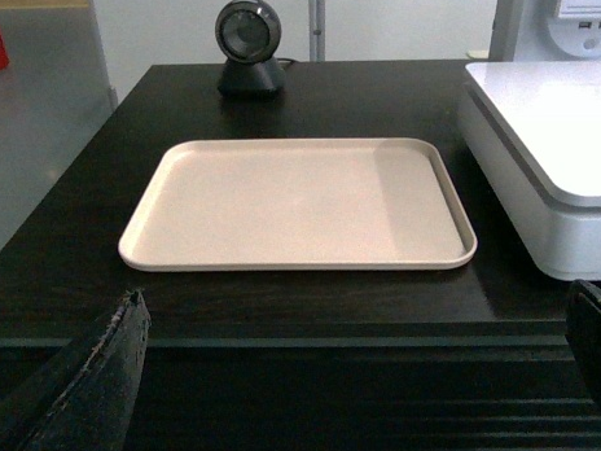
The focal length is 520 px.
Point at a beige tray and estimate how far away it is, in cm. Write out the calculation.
Pixel: (231, 202)
Endpoints: (137, 205), (460, 203)
Size in the image = sqrt((460 - 137)^2 + (205 - 203)^2) = 323 px
Real size ≈ 30.0 cm
Distance from the camera = focal length * real size / size in the image = 520 * 30.0 / 323 = 48.3 cm
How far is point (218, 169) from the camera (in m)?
0.574
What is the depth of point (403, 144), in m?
0.593
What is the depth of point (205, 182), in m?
0.550
